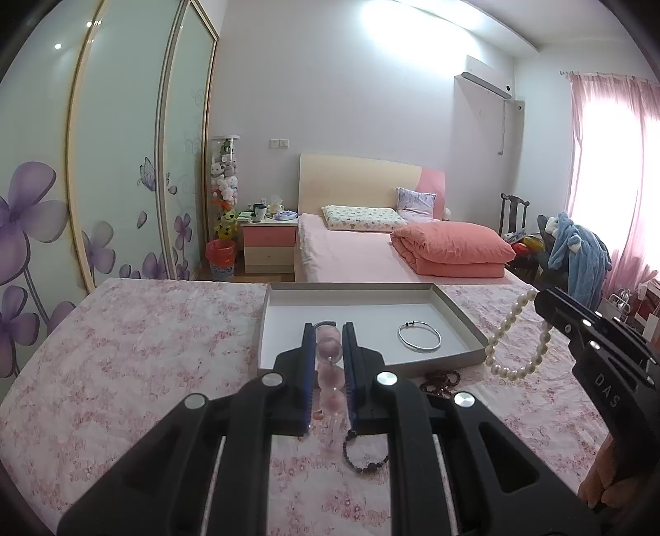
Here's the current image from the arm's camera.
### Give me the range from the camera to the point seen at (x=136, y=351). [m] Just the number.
0.28

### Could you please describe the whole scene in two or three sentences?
A black gripper reaches over a table covered with a pink and white patterned cloth, where a shallow tray and several pieces of beaded jewelry can be seen. Behind it is a bright bedroom with a bed, a nightstand, a sunlit curtained window and a wall-mounted air conditioner. On the left are large sliding panels decorated with purple flowers.

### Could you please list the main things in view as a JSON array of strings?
["gripper", "tray", "silver-colored ring-shaped bangle", "pearl-like bead strand", "pink bead strand", "dark bead bracelet", "patterned tablecloth", "bed", "pillows", "folded bedding", "nightstand", "red bin", "plush toys", "chair", "curtain", "air conditioner", "sliding panels"]

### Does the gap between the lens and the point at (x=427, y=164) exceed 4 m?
No

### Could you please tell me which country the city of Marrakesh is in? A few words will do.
It is in Morocco.

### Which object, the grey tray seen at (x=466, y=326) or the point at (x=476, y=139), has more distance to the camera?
point at (x=476, y=139)

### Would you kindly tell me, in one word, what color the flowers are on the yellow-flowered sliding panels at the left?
Purple

